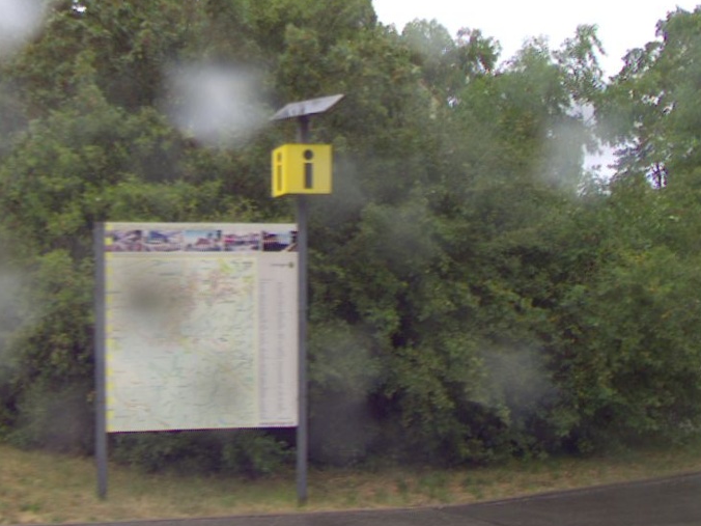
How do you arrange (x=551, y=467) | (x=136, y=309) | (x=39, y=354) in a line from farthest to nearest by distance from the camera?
(x=551, y=467), (x=39, y=354), (x=136, y=309)

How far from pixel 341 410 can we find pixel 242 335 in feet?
7.47

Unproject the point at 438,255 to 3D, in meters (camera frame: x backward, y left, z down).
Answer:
(-9.44, -0.74, -0.05)

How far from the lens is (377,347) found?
9.40 metres

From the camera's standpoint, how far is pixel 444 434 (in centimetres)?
971

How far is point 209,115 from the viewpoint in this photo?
12170 mm

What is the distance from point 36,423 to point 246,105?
328 cm

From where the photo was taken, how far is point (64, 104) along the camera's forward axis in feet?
33.1

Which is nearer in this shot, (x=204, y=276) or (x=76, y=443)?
(x=204, y=276)

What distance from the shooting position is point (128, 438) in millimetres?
8798

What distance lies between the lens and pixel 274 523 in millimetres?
7805

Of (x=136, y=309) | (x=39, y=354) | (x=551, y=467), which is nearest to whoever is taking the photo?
(x=136, y=309)

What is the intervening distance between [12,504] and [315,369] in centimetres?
300

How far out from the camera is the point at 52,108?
10454 mm

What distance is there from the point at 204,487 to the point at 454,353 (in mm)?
2602

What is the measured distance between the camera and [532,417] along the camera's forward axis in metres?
11.1

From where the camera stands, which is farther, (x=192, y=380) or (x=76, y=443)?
(x=76, y=443)

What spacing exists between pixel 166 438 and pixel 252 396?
107 centimetres

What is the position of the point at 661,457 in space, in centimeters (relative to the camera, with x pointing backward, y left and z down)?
(-1103, -308, 190)

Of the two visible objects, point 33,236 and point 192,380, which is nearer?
point 192,380

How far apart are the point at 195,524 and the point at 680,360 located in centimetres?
536

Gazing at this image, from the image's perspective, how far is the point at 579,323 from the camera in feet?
34.7

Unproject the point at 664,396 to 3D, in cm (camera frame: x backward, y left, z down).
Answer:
(-1076, -301, 129)
